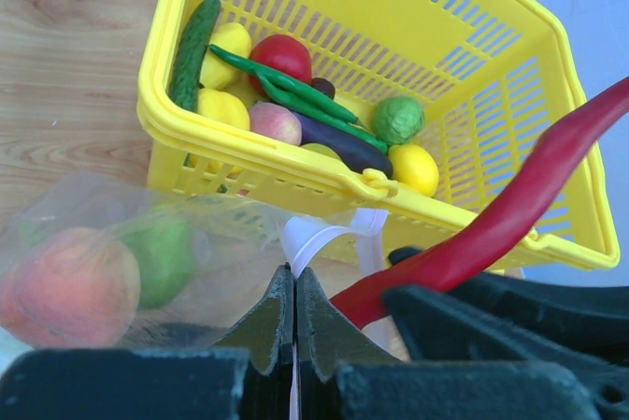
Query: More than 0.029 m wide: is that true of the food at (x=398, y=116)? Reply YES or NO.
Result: YES.
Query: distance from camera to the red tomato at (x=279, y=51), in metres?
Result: 0.472 m.
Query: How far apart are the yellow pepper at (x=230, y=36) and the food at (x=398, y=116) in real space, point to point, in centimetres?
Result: 24.9 cm.
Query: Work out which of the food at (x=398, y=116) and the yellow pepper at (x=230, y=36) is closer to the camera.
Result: The yellow pepper.
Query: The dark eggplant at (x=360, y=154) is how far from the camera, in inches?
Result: 20.7 in.
